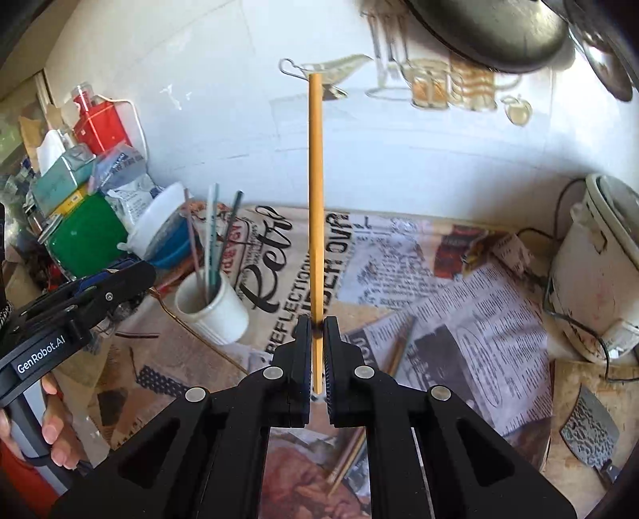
<question>In this picture, how far from the camera is the desk seen at (486, 339)? Answer in a sentence.</question>
<answer>The depth of the desk seen at (486, 339) is 0.27 meters.</answer>
<question>How far away does the white cup seen at (215, 305) sit from the point where this was shot? Answer in a sentence.</question>
<answer>Seen from the camera, the white cup seen at (215, 305) lies at a depth of 0.30 meters.</answer>
<question>Along the viewing direction, how far away is the point at (306, 141)? Answer in a sentence.</question>
<answer>In this image, the depth of the point at (306, 141) is roughly 0.37 meters.</answer>
<question>Tell me the distance from the viewpoint to the point at (128, 396). Answer in a sentence.</question>
<answer>The z-distance from the camera to the point at (128, 396) is 0.31 meters.</answer>
<question>Which is nearer in depth, the point at (246, 260) or the point at (274, 101)? Answer in a sentence.</question>
<answer>When the point at (246, 260) and the point at (274, 101) are compared by distance to the camera, the closer is the point at (274, 101).</answer>
<question>Distance, the printed sheet seen at (279, 239) to the white cup seen at (215, 305)? Answer in a sentence.</question>
<answer>Going straight from the printed sheet seen at (279, 239) to the white cup seen at (215, 305) covers 0.23 meters.</answer>
